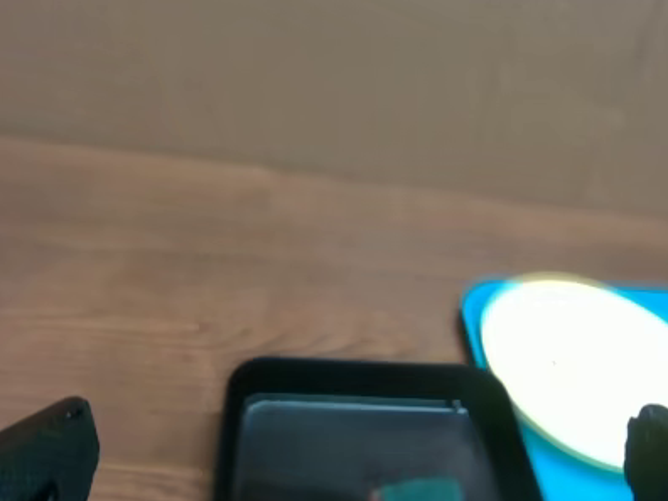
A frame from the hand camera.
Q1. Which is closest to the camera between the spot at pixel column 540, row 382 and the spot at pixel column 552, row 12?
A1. The spot at pixel column 540, row 382.

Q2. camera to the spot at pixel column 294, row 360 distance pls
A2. About 14.5 inches.

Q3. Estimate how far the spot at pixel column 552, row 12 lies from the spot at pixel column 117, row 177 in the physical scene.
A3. About 18.6 inches.

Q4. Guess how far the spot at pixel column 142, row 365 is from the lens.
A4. About 15.8 inches.

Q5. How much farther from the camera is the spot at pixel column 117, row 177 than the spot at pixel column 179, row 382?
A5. About 7.2 inches.

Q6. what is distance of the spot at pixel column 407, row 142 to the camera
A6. About 24.0 inches.

